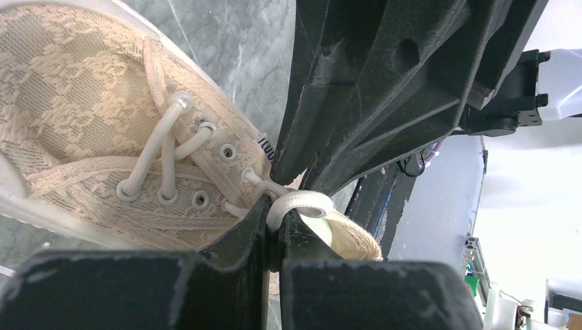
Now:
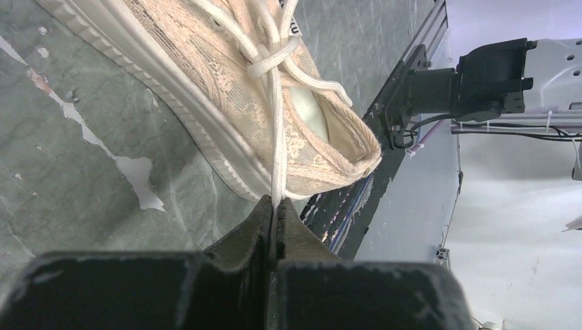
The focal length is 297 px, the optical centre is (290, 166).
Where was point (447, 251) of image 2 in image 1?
[476, 240]
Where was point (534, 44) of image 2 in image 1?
[547, 55]
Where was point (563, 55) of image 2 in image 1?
[578, 67]
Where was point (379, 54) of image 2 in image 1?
hidden
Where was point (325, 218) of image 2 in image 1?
hidden
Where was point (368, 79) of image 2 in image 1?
hidden
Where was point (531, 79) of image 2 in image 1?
[546, 95]
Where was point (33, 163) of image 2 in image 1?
out of view
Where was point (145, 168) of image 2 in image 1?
hidden
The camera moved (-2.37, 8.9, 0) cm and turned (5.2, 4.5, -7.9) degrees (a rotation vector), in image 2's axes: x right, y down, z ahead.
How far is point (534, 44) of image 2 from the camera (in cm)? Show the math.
In image 1: (547, 55)
Lens distortion: small
Without the rotation = (547, 55) rotated by (-5.2, -4.5, 7.9) degrees = (513, 122)
Disparity in y = 122 - 44 = 78 px
Pixels from centre = 122 - 166 = -44 px
Depth = (focal length · move down - pixels from centre · move ahead) / disparity = (297 · 8.9 - (-44) · 0) / 78 = (2643.3 - 0) / 78 = 2643.3 / 78 = 33.9 cm
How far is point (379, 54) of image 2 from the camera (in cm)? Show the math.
In image 1: hidden, so can't triangulate
Depth by eye ≈ 37.6 cm
